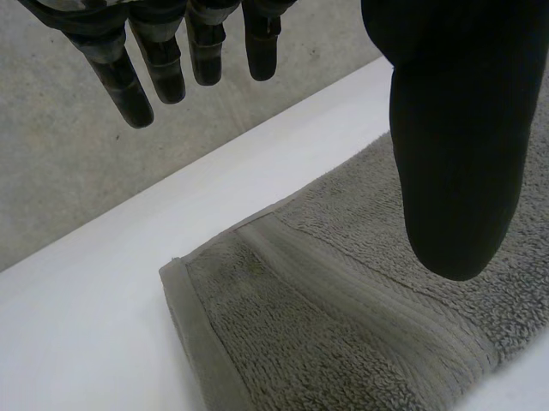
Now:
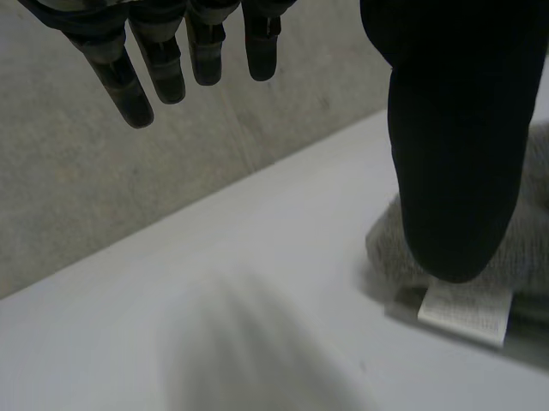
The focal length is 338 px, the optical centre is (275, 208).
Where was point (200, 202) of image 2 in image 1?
[190, 166]
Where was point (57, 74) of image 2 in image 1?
[17, 27]
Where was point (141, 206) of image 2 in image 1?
[127, 173]
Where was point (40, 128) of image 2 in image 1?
[7, 90]
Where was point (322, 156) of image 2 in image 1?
[315, 109]
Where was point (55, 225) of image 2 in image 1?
[37, 198]
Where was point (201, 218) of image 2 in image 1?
[192, 181]
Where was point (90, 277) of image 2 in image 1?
[80, 249]
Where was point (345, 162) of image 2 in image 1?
[340, 112]
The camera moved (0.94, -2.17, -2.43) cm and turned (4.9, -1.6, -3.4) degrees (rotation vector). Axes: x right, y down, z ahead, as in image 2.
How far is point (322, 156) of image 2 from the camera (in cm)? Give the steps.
Same point in image 1: (315, 109)
Lens distortion: small
Corrected for the turn = (315, 109) rotated by (-4.9, 1.6, 3.4) degrees = (329, 142)
Disparity in y = 142 − 156 = -14 px
Pixels from centre = 142 − 208 = -66 px
Depth = (focal length × move down − pixels from centre × move ahead) ÷ disparity = (338 × (-2.17) − (-66) × (-2.43)) ÷ (-14) = (-733.46 − 160.38) ÷ (-14) = -893.84 ÷ (-14) = 63.8 cm
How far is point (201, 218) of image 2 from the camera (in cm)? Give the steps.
Same point in image 1: (192, 181)
Lens distortion: small
Corrected for the turn = (192, 181) rotated by (-4.9, 1.6, 3.4) degrees = (203, 205)
Disparity in y = 205 − 218 = -13 px
Pixels from centre = 205 − 208 = -3 px
Depth = (focal length × move down − pixels from centre × move ahead) ÷ disparity = (338 × (-2.17) − (-3) × (-2.43)) ÷ (-13) = (-733.46 − 7.29) ÷ (-13) = -740.75 ÷ (-13) = 57.0 cm
